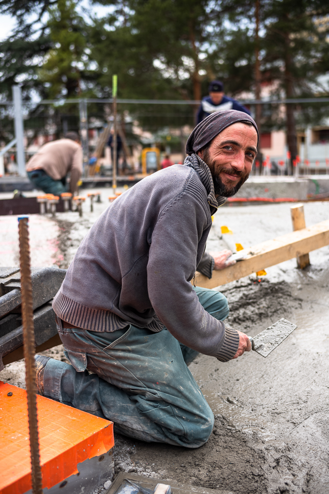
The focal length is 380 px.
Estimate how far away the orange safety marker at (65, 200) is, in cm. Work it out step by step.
Edge pixels: (65, 192), (70, 209)
Actual span across the line of sight: about 26.2 cm
Apparent span = sqrt((70 - 65)^2 + (209 - 192)^2) = 18 px
Distance = focal length * actual span / apparent span = 380 * 26.2 / 18 = 553.1 cm
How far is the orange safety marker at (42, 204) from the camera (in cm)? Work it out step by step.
Edge pixels: (41, 195), (44, 214)
Actual span across the line of sight: about 25.2 cm
Apparent span = sqrt((44 - 41)^2 + (214 - 195)^2) = 19 px
Distance = focal length * actual span / apparent span = 380 * 25.2 / 19 = 504.0 cm
